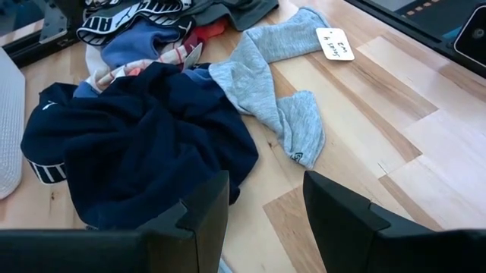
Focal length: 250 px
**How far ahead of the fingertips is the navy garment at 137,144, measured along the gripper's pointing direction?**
3.5 inches ahead.

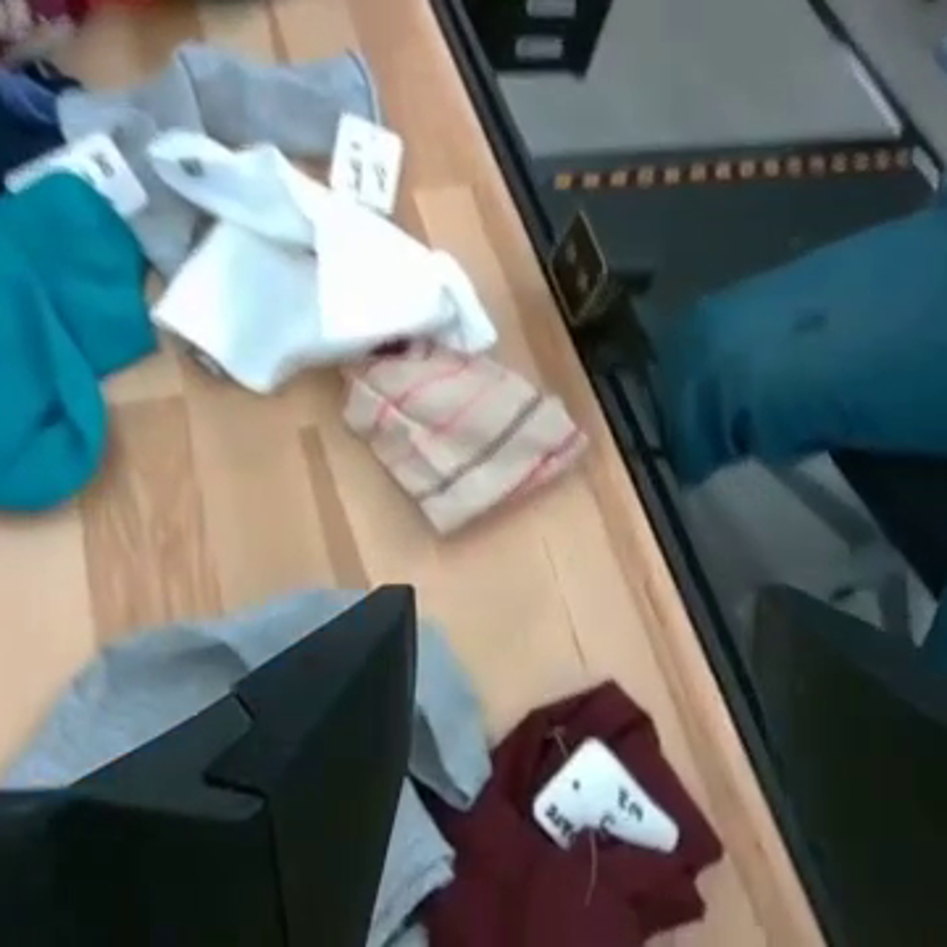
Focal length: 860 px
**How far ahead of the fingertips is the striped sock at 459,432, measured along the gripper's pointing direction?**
9.8 inches ahead.

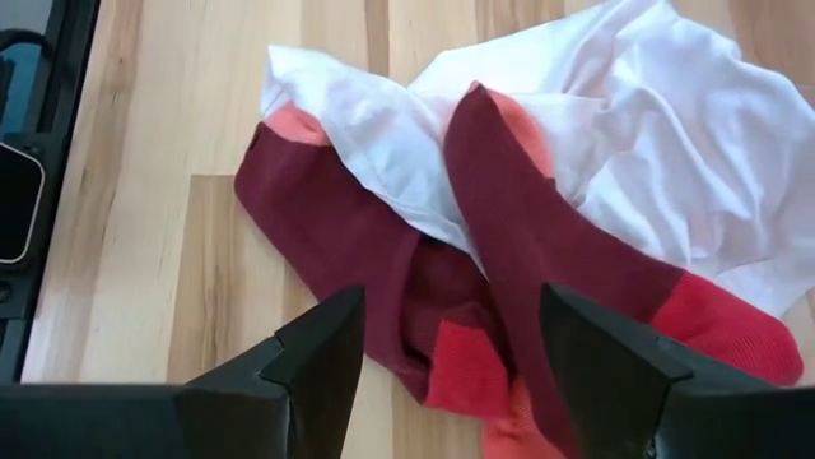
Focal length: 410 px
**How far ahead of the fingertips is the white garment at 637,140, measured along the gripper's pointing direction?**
2.2 inches ahead.

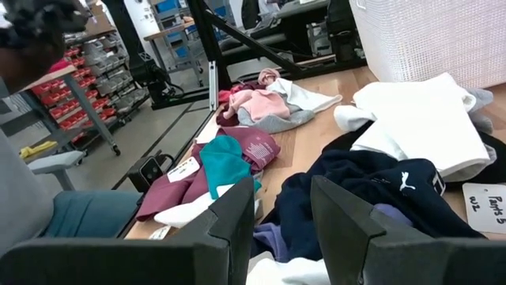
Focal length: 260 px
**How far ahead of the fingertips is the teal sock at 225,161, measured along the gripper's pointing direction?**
9.5 inches ahead.

